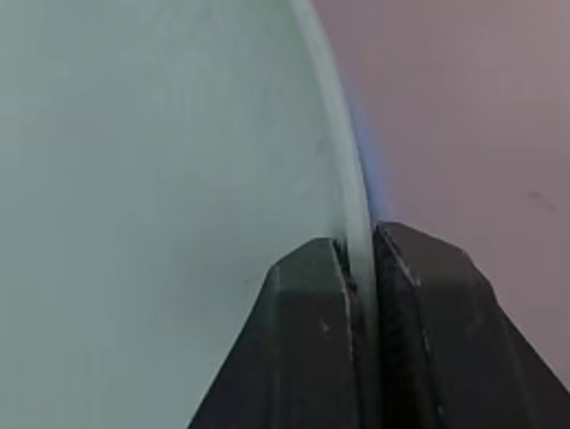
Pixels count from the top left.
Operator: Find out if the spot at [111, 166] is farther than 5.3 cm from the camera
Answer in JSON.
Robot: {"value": true}
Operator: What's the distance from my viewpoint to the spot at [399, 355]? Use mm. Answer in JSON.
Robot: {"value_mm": 76}
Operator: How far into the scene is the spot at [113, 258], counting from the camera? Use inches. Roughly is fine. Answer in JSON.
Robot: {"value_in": 5}
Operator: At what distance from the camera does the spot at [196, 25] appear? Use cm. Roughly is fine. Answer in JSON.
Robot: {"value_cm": 12}
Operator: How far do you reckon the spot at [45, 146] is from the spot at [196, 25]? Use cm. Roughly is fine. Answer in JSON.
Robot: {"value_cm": 3}
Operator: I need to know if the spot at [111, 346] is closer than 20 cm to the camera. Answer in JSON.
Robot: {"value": true}
